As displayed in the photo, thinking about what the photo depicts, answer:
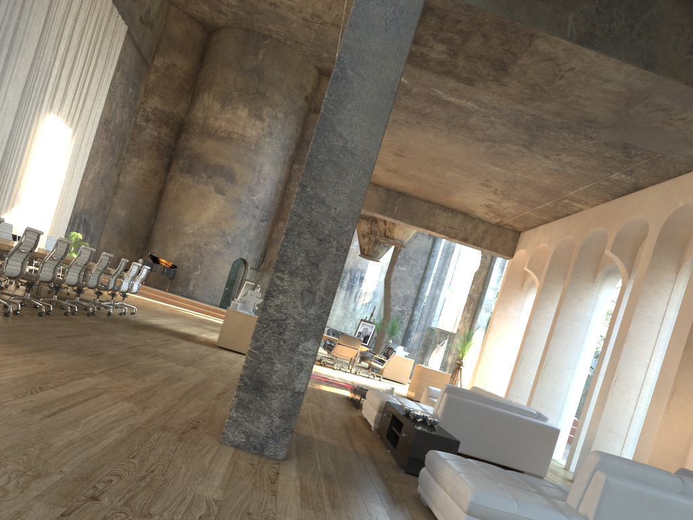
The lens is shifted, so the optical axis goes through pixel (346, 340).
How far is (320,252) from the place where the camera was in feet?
12.9

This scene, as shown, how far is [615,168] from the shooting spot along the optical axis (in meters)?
7.36

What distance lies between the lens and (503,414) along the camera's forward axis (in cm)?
650

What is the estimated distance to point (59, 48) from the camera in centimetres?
1629

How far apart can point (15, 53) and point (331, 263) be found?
14.6m

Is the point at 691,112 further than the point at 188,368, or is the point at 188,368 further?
the point at 188,368

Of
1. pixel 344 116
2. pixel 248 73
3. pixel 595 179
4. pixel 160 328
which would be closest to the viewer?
pixel 344 116

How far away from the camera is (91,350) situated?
6.06 metres

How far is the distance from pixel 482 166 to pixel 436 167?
3.04ft

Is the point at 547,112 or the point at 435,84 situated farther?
the point at 435,84

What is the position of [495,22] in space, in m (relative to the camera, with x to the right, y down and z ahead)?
(1.01, -2.17, 4.06)

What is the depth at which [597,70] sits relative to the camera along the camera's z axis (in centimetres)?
426

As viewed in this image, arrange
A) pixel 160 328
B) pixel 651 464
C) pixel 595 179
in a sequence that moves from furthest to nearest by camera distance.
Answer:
pixel 160 328 > pixel 595 179 > pixel 651 464

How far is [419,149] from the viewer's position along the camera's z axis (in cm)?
887

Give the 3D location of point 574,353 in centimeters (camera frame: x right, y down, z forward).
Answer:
(351, 20, 916)

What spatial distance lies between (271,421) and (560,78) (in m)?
3.35

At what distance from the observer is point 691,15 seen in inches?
161

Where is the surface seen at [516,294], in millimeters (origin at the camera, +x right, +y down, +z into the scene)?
(3441, -921, 12022)

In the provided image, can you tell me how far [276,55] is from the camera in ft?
80.4

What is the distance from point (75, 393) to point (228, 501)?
182 cm

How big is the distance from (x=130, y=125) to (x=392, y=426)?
2231 cm

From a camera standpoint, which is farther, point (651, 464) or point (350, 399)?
point (350, 399)

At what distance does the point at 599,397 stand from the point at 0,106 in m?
15.0
